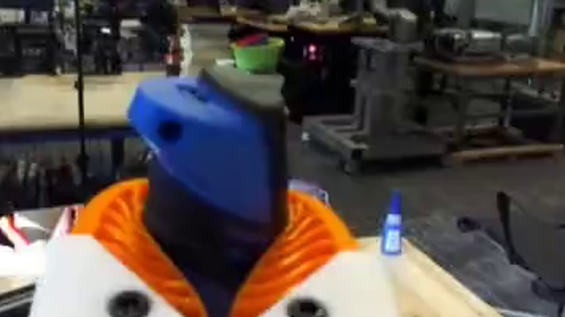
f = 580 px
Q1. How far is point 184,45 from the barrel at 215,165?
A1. Approximately 2.83 meters.

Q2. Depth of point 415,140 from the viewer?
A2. Approximately 4.29 meters.

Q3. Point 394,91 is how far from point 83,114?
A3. Approximately 2.62 meters.

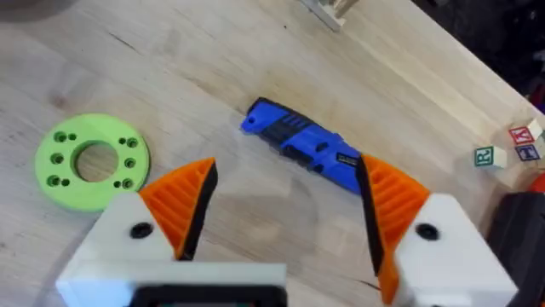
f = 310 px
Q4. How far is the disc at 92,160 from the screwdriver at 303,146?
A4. Approximately 0.21 meters.

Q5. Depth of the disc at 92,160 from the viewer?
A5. Approximately 0.29 meters.

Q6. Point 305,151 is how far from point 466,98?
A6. Approximately 0.34 meters.

